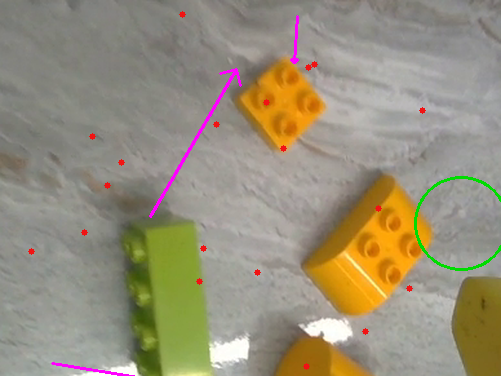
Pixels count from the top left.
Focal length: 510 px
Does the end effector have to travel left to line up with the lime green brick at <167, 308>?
Yes.

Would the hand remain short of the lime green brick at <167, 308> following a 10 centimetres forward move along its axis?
No.

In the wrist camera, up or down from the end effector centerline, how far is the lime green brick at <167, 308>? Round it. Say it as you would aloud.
Down seven centimetres.

